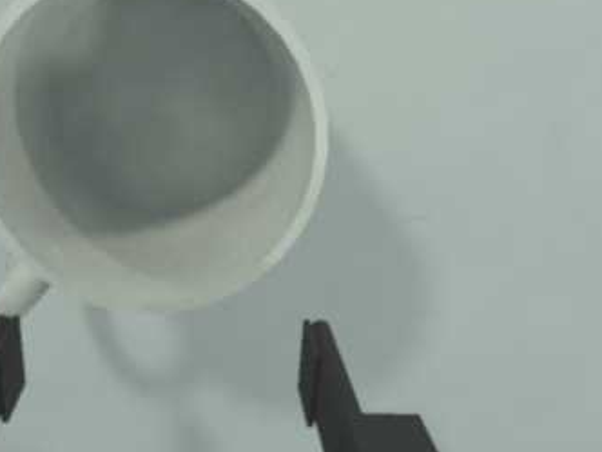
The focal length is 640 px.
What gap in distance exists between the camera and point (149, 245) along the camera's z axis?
8.04 inches

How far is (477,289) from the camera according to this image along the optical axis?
27.9 centimetres

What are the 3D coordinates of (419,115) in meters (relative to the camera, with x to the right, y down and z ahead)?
(0.044, -0.042, 0.251)

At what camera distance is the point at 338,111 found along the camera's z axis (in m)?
0.24

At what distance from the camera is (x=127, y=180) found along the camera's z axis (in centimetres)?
23.7

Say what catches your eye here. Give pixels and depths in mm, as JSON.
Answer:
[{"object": "mug", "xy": [142, 135], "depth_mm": 233}]

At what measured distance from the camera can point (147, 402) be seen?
0.901 ft

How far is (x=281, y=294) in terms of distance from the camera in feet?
0.88

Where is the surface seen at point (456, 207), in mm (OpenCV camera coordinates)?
(60, -7, 266)

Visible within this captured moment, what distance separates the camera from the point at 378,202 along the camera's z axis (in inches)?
10.23

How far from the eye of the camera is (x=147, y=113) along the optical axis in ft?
0.76
